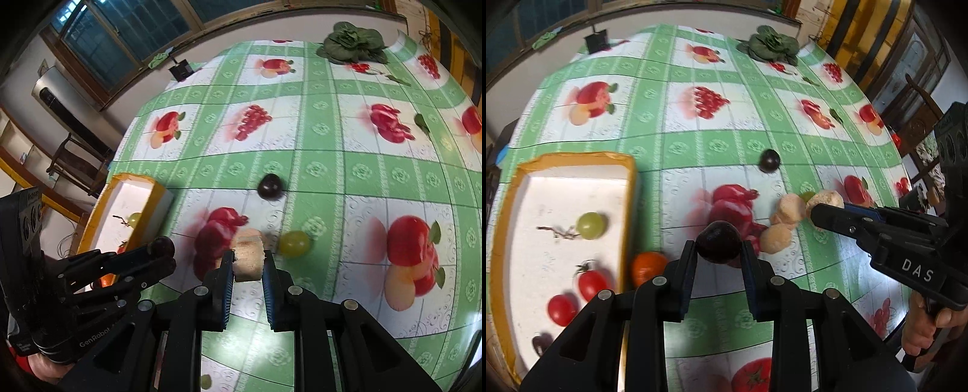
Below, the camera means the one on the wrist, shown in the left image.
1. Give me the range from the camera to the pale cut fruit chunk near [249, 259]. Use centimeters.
11.0 cm
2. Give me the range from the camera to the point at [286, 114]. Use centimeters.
25.4 cm
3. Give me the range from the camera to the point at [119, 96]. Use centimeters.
122.7 cm
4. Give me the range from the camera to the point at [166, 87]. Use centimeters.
45.8 cm
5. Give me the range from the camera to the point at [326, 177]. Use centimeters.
18.6 cm
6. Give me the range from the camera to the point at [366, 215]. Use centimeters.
15.2 cm
